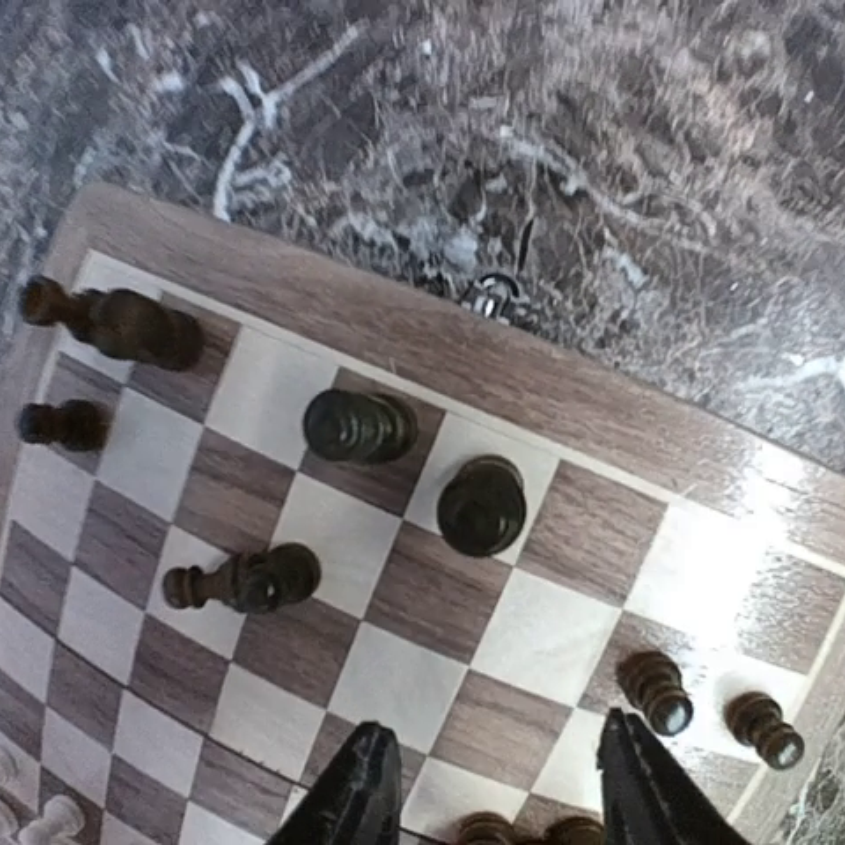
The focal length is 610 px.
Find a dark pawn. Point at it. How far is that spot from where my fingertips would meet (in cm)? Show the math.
Where the fingertips would meet: at (501, 744), depth ≈ 9.2 cm
Dark pawn: at (479, 511), depth ≈ 10.0 cm
Forward = object depth - fingertip depth = 10.0 - 9.2 = 0.8 cm
Right of the fingertips ≈ -0.4 cm
Down from the fingertips ≈ -4.0 cm
Total distance = sqrt(forward^2 + right^2 + down^2) = sqrt(0.8^2 + (-0.4)^2 + (-4.0)^2) = 4.1 cm
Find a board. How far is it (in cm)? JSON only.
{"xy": [680, 536], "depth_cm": 14.8}
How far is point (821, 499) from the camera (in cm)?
14.7
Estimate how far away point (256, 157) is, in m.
0.181
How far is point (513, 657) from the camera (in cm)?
14.9
